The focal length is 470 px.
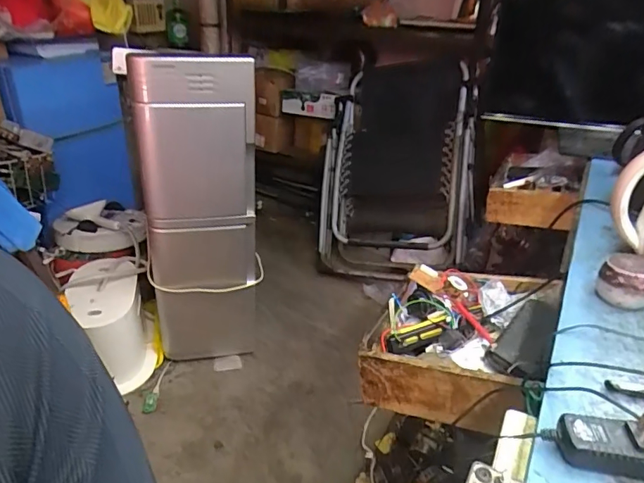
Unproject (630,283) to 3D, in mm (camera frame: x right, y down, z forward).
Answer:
(371, 51, 581)

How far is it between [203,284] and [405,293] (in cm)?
83.5

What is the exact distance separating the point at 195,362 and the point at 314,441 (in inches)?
21.80

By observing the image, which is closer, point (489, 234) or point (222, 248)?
point (222, 248)

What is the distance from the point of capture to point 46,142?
154.1cm

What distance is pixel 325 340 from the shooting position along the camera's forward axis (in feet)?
6.030

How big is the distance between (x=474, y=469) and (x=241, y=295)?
1741mm

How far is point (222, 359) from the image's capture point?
169.6 centimetres

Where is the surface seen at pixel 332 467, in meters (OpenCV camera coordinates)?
(0.028, 0.635, 1.313)

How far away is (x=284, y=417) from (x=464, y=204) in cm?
110.6

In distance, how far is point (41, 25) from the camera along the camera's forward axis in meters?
1.426

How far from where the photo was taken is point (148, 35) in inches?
82.23

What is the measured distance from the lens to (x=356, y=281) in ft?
7.153

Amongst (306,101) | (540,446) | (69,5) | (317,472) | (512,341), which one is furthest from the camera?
(306,101)

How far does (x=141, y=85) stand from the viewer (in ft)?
3.440

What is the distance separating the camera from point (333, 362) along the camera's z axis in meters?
1.675

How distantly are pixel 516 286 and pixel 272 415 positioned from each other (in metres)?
0.909

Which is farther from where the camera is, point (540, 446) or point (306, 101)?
point (306, 101)

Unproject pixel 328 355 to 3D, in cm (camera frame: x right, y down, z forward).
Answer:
(2.1, 41.8, 170.4)

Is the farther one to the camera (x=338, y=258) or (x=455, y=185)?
(x=338, y=258)

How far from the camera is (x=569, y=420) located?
407 mm

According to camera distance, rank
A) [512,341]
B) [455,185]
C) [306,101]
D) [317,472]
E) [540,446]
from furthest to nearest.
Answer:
[306,101] → [455,185] → [317,472] → [512,341] → [540,446]

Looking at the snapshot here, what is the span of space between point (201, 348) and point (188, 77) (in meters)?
1.028
